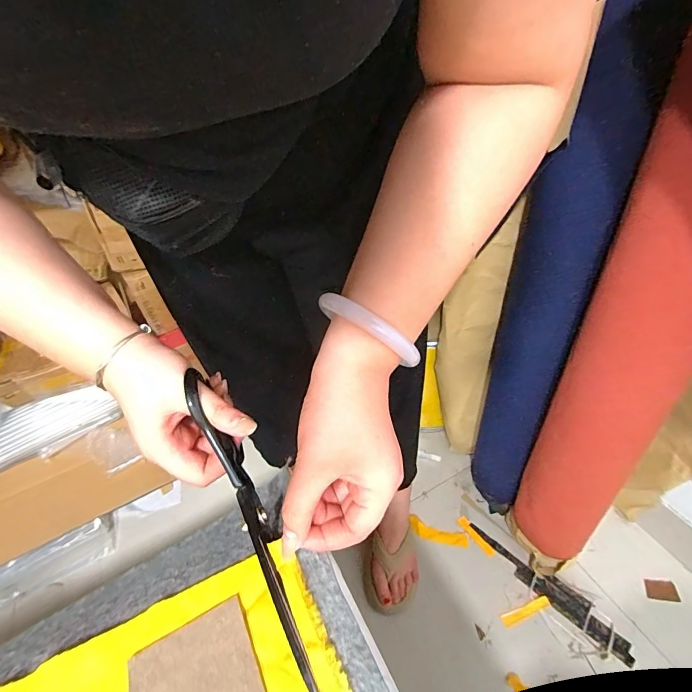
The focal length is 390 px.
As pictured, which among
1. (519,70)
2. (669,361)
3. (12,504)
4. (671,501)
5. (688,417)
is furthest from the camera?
(12,504)

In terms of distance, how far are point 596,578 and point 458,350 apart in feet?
1.904

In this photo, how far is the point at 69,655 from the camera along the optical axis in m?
0.235

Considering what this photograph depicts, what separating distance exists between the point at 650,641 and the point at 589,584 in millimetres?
124

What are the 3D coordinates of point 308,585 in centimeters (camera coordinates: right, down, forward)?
(-2.4, 15.5, 25.2)

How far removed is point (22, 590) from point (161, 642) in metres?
1.074

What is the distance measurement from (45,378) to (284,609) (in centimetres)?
108.7

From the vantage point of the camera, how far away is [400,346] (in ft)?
0.859

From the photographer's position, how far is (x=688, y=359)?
51.6 cm

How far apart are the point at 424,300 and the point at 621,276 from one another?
44.2 centimetres

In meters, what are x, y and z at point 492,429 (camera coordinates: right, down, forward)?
(0.354, 0.202, 0.949)

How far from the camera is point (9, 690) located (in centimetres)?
22.5

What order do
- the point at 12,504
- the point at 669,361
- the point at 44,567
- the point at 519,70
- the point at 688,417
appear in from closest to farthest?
the point at 519,70
the point at 669,361
the point at 688,417
the point at 44,567
the point at 12,504

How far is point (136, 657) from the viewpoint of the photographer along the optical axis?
0.226m

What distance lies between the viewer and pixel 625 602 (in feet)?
2.738

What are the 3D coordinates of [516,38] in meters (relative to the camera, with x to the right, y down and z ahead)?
(0.095, -0.173, 0.220)

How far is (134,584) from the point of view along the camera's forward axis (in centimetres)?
29.9

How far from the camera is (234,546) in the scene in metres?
0.291

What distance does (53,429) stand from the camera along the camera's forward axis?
3.488ft

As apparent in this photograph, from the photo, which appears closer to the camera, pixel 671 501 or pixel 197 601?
pixel 197 601

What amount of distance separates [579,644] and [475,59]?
1.024 m

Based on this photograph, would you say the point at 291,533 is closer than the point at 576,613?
Yes

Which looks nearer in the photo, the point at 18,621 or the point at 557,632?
the point at 557,632
